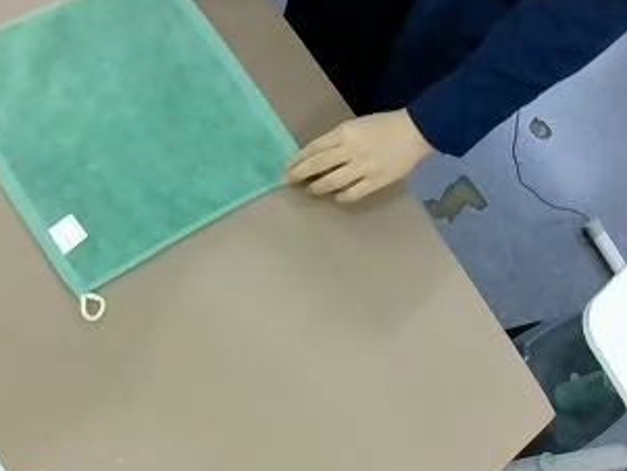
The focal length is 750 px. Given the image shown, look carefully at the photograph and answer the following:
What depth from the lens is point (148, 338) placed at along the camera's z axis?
2.557ft

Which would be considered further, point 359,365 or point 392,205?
point 392,205

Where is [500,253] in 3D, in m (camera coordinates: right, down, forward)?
(0.546, 0.046, 2.156)

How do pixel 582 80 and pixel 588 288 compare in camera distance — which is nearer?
pixel 588 288

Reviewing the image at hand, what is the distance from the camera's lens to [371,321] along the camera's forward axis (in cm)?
88.7

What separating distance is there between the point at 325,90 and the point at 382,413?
1.390 ft

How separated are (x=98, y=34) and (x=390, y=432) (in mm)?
595

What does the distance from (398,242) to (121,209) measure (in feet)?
1.128

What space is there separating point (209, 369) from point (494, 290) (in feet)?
4.756

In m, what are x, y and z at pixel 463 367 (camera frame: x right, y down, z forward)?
(0.187, 0.161, 0.913)

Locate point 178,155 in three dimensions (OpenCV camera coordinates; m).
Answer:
(-0.157, -0.095, 0.869)

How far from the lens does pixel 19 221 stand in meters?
0.771

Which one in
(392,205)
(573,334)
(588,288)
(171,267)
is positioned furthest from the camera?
(588,288)

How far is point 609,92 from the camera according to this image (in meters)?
2.652

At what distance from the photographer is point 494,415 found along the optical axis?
0.906 meters

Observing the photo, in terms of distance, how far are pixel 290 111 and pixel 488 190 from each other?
4.545 ft

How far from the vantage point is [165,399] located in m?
0.762

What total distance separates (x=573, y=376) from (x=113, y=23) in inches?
47.01

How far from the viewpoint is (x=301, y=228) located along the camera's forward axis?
2.938 feet

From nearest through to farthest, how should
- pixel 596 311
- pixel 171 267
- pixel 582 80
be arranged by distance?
pixel 171 267 → pixel 596 311 → pixel 582 80

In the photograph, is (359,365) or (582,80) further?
(582,80)

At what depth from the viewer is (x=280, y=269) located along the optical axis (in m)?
0.866

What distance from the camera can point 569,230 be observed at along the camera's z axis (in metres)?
2.302
